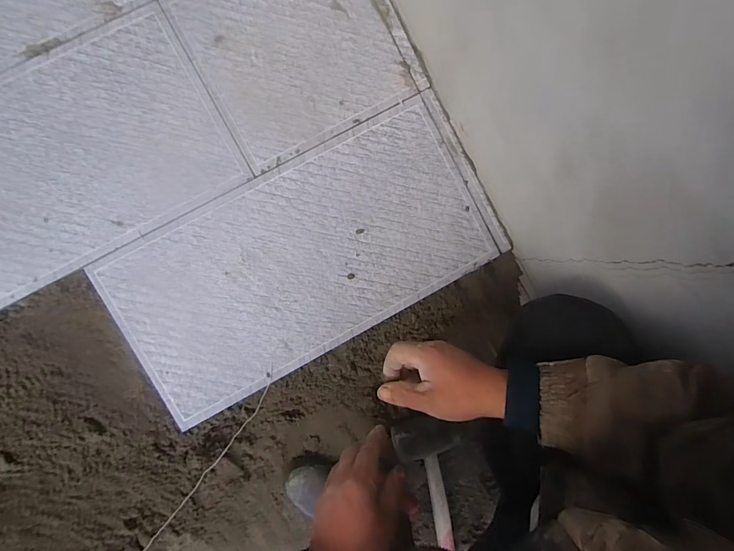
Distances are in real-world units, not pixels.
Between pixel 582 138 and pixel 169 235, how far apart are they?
581mm

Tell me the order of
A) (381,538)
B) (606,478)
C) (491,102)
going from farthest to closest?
(491,102), (381,538), (606,478)

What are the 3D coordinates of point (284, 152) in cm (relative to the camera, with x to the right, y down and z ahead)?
(-13.1, -19.6, 64.1)

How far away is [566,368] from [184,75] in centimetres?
66.1

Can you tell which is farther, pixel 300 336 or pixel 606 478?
pixel 300 336

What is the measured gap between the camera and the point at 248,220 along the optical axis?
0.642 meters

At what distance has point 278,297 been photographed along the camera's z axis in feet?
2.139

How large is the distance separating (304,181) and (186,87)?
229mm

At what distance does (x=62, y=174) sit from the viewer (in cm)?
61.3

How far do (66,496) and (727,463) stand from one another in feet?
2.829

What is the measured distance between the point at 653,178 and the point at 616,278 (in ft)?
0.490

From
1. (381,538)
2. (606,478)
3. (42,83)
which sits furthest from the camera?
(42,83)

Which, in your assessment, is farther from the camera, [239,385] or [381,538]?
[239,385]

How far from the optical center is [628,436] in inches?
13.51

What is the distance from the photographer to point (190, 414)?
646 millimetres

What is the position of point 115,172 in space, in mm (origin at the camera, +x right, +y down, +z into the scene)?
(-385, -158, 617)

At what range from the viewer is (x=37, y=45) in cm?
59.6

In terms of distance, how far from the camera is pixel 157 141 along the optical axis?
0.622 metres

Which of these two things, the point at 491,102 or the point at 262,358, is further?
the point at 262,358

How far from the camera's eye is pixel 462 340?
2.403ft

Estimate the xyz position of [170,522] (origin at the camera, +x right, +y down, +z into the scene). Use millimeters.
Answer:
(-376, 471, 767)

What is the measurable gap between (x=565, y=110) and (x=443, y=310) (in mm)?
370

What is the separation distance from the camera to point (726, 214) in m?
0.313
